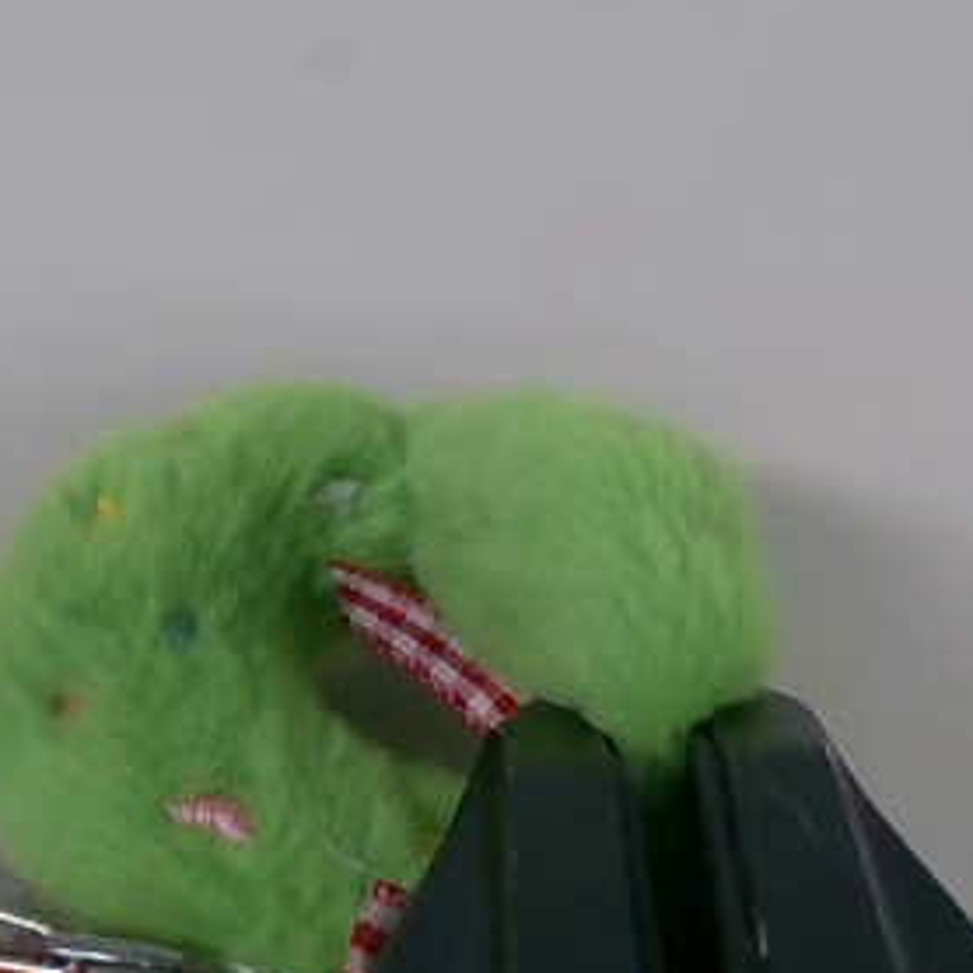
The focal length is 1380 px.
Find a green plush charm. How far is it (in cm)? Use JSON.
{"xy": [278, 670], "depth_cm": 10.2}
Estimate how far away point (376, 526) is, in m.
0.101
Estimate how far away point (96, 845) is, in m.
0.098
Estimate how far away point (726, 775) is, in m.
0.077
